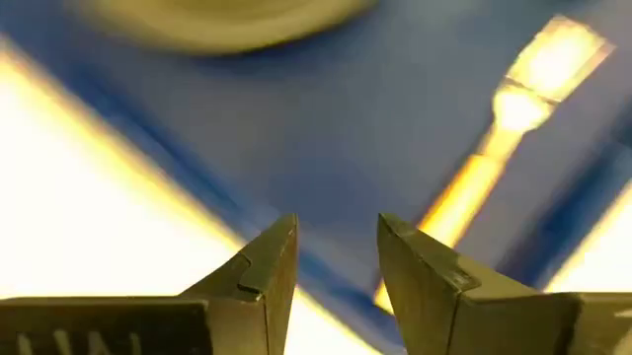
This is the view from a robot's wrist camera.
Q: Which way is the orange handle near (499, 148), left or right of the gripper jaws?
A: right
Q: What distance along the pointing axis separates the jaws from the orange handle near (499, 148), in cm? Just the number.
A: 10
